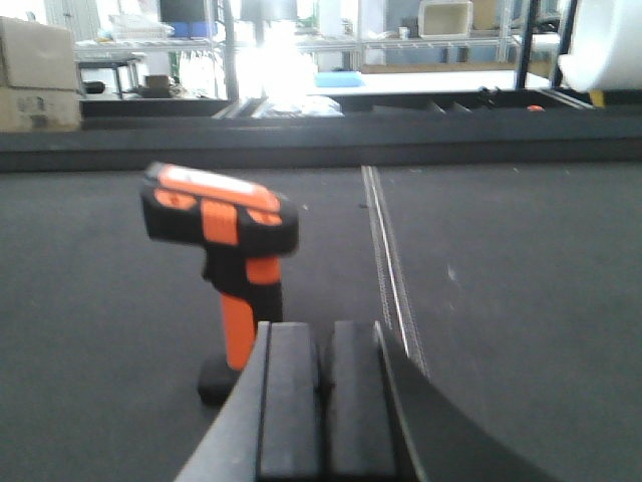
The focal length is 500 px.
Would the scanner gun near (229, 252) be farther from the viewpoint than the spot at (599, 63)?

Nope

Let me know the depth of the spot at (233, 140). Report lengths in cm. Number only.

93.1

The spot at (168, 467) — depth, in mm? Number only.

332

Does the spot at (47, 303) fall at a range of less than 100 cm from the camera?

Yep

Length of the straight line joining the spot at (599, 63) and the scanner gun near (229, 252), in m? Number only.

1.275

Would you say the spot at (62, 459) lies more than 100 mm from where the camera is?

Yep

